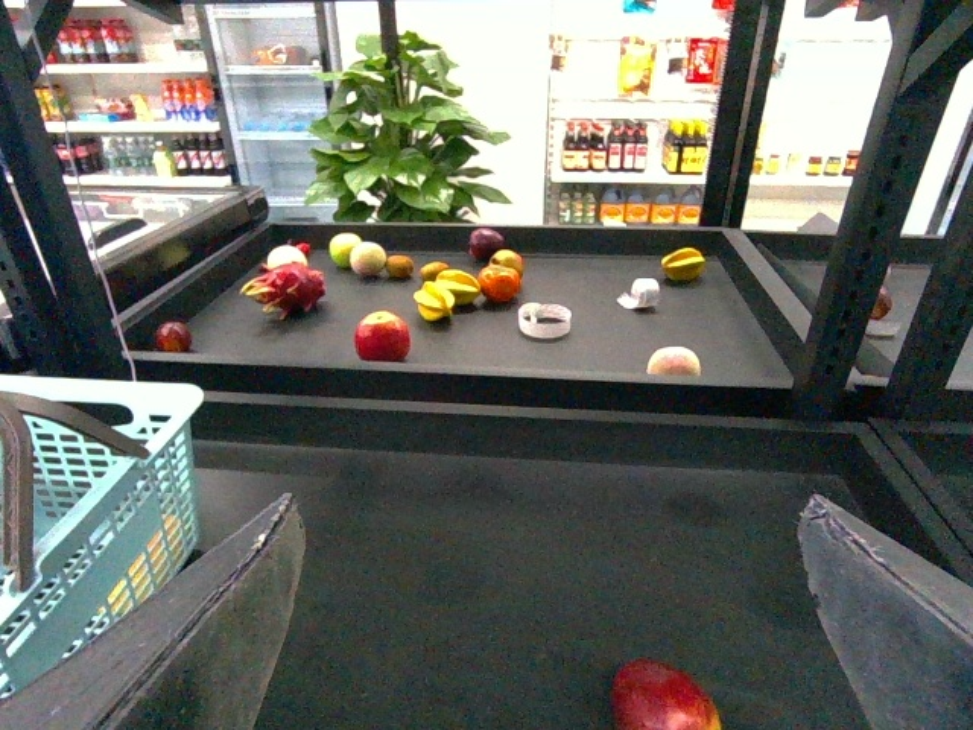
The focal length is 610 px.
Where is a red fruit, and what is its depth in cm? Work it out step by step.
Position in the image: (654, 695)
Edge pixels: (611, 694), (706, 694)
Apparent size = 706 - 611 = 95 px
True size ≈ 7.5 cm
Distance = focal length * true size / apparent size = 610 * 7.5 / 95 = 48.2 cm
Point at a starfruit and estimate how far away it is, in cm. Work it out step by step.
Position in the image: (684, 265)
Edge pixels: (665, 272), (704, 259)
Apparent size = sqrt((704 - 665)^2 + (272 - 259)^2) = 41 px
True size ≈ 8.7 cm
Distance = focal length * true size / apparent size = 610 * 8.7 / 41 = 129.4 cm
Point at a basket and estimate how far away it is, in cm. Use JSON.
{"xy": [116, 528], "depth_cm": 51.6}
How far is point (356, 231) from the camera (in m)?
1.534
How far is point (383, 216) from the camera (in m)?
2.234
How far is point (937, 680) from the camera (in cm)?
7.2
